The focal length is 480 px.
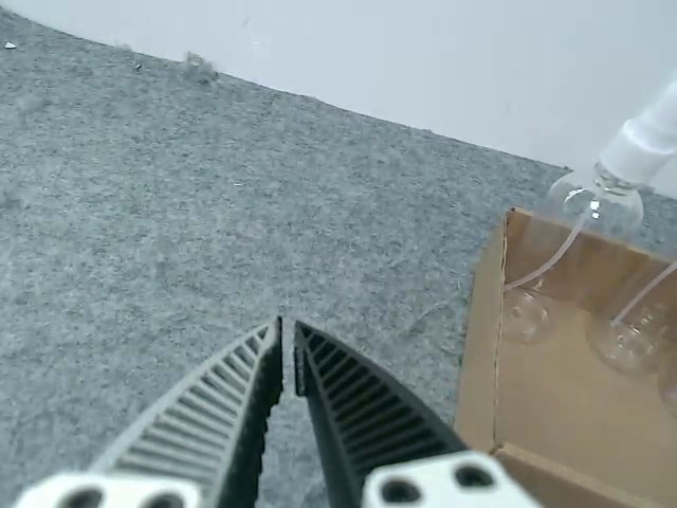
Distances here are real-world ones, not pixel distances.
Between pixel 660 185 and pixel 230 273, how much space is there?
1.247 feet

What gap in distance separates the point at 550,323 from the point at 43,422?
262 mm

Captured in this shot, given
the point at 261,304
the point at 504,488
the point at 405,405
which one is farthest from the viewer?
the point at 261,304

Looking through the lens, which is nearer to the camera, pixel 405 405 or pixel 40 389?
pixel 405 405

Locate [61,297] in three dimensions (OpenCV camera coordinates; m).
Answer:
(-0.137, 0.020, 0.238)

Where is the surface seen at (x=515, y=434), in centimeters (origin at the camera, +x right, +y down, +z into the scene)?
(8.5, 8.5, 22.9)

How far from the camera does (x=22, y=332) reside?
0.222 m

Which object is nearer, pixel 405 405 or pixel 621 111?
pixel 405 405

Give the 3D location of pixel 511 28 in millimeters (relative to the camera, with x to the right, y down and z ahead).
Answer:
(132, -173, 363)

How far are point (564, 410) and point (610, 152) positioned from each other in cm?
12.8

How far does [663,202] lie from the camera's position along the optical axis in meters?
0.399

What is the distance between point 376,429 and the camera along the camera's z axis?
0.294 ft

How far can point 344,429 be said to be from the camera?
0.091 m

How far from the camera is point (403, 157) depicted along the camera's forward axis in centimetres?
37.8

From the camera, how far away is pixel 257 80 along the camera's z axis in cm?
42.9

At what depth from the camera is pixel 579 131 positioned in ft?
1.340

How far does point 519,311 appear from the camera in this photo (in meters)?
0.282

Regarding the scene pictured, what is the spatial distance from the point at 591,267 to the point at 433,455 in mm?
237

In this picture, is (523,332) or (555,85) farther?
(555,85)

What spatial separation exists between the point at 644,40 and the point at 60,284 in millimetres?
419

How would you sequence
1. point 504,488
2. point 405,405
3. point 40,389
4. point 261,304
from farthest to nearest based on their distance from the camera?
point 261,304, point 40,389, point 405,405, point 504,488

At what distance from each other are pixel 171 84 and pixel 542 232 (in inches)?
12.03

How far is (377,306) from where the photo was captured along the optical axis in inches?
10.58
